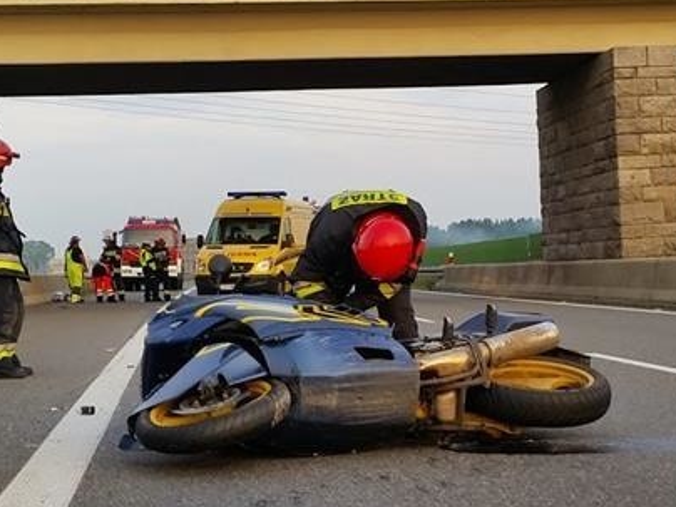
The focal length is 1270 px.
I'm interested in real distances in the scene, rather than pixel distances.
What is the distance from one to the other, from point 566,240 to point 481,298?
13.1 ft

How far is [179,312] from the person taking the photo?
6.35 metres

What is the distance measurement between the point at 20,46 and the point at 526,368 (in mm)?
23627

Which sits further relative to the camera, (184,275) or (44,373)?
(184,275)

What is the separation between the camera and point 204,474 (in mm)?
5730

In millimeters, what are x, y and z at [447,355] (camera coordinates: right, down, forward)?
(526, 489, 6052)

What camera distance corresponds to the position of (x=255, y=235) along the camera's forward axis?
99.5 feet

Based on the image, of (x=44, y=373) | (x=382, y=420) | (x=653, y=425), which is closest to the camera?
(x=382, y=420)

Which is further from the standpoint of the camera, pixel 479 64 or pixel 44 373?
pixel 479 64

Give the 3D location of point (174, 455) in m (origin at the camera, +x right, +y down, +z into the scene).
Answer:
(-0.80, 1.00, 6.30)

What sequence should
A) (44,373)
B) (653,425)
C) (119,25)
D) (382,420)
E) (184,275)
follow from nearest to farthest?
(382,420) → (653,425) → (44,373) → (119,25) → (184,275)

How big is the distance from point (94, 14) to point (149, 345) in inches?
907

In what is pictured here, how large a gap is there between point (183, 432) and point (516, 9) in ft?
82.1

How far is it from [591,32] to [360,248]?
975 inches

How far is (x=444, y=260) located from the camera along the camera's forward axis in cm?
5668

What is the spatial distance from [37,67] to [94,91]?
4400 mm

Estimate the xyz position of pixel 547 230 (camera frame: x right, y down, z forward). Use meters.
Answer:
(5.88, -0.66, 35.30)

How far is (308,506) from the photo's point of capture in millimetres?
4928

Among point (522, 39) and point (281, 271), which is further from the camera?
point (522, 39)

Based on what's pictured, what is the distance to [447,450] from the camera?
20.4 feet

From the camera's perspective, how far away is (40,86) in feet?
106

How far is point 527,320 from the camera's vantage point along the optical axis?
6.53 metres

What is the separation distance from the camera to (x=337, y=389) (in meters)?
5.58
